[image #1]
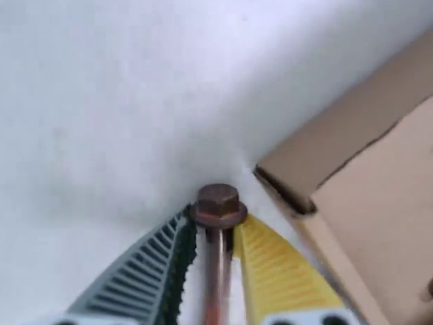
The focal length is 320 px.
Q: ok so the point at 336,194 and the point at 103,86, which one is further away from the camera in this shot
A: The point at 336,194.
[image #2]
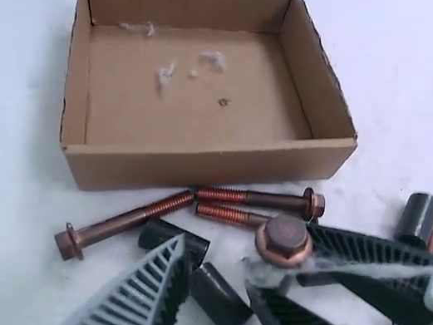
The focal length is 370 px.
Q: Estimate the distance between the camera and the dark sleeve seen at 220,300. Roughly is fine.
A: 18 centimetres.
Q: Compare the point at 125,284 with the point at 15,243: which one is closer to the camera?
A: The point at 125,284.
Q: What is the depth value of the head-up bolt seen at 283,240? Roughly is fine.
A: 14 centimetres.
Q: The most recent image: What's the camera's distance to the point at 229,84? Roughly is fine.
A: 28 centimetres.
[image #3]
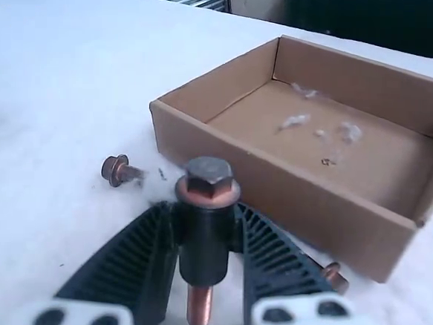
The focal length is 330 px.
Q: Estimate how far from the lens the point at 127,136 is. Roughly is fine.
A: 27 centimetres.
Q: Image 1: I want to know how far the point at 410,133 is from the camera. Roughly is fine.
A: 14 centimetres.
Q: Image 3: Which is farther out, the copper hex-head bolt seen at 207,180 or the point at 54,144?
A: The point at 54,144.
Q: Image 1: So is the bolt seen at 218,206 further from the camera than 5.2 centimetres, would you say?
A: Yes.
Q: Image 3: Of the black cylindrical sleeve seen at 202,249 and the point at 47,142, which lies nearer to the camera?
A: The black cylindrical sleeve seen at 202,249.
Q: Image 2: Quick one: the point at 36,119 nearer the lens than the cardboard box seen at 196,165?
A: No.
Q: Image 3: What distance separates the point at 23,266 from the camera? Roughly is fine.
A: 18 centimetres.
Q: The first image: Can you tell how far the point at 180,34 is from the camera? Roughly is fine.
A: 11 centimetres.
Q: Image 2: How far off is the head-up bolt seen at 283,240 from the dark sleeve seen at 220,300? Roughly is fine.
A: 6 centimetres.
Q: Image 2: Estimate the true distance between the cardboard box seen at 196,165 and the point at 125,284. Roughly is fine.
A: 11 centimetres.
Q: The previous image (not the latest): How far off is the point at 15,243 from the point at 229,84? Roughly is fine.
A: 17 centimetres.
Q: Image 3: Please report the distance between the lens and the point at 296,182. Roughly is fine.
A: 16 centimetres.
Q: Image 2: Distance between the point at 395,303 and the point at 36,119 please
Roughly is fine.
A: 22 centimetres.
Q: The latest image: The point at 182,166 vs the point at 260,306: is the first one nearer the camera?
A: No.
